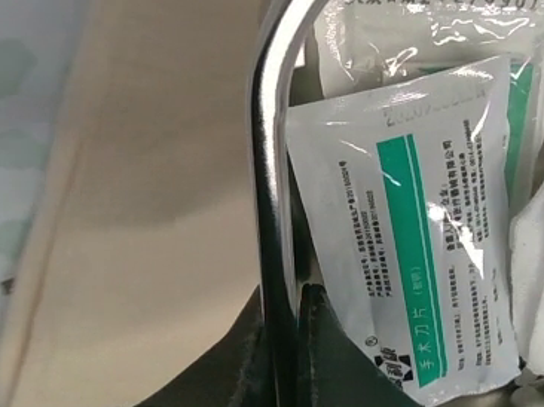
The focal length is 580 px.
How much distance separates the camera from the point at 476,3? approx. 5 inches
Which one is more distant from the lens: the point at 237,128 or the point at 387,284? the point at 237,128
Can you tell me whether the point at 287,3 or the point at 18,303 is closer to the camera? the point at 287,3
